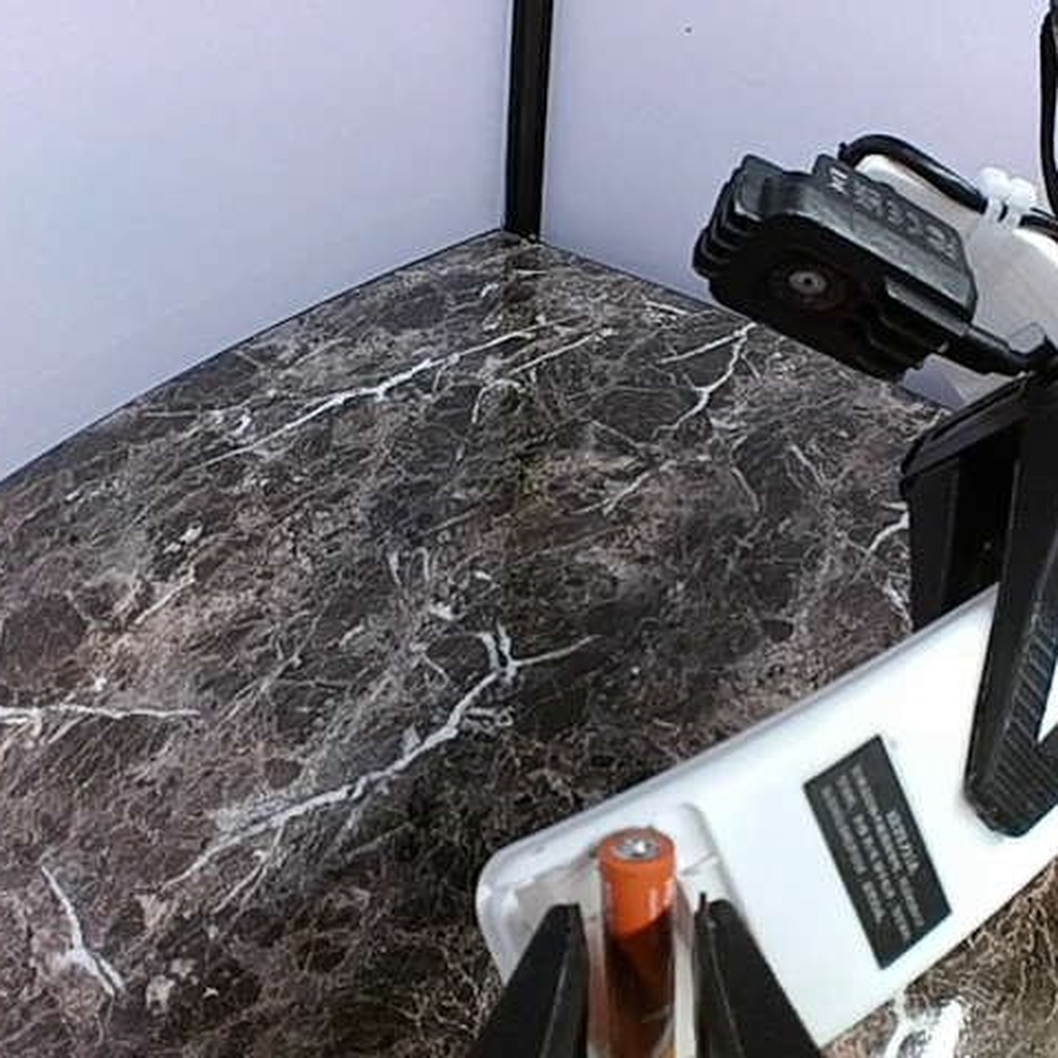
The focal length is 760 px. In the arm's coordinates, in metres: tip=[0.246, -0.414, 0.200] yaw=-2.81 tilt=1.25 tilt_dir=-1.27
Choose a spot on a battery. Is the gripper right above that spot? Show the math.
Battery: at (633, 858)
Spot straight below the gripper: (641, 932)
Gap right in the picture ≈ -0.002 m
Gap up in the picture ≈ 0.006 m
Picture right, in the arm's axes = (cos(yaw), sin(yaw)) = (cos(-2.81), sin(-2.81)) = (-0.946, -0.326)
Picture up, in the arm's axes = (-sin(yaw), cos(yaw)) = (0.326, -0.946)
Move = gap right × picture right + gap up × picture up = -0.002 × (-0.946, -0.326) + 0.006 × (0.326, -0.946) = (0.004, -0.005) m
New position = tip + move = (0.246, -0.414) + (0.004, -0.005) = (0.250, -0.419) m
Distance to move = √(0.004² + (-0.005)²) = 0.006 m
Lined up (within 0.02 m)? 0.006 < 0.02, so yes
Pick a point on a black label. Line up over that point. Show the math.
Black label: at (858, 803)
Spot straight below the gripper: (641, 932)
Gap right in the picture ≈ 0.035 m
Gap up in the picture ≈ 0.021 m
Picture right, in the arm's axes = (cos(yaw), sin(yaw)) = (cos(-2.81), sin(-2.81)) = (-0.946, -0.326)
Picture up, in the arm's axes = (-sin(yaw), cos(yaw)) = (0.326, -0.946)
Move = gap right × picture right + gap up × picture up = 0.035 × (-0.946, -0.326) + 0.021 × (0.326, -0.946) = (-0.026, -0.031) m
New position = tip + move = (0.246, -0.414) + (-0.026, -0.031) = (0.220, -0.445) m
Distance to move = √((-0.026)² + (-0.031)²) = 0.040 m
Lined up before the move (within 0.02 m)? 0.040 ≥ 0.02, so no
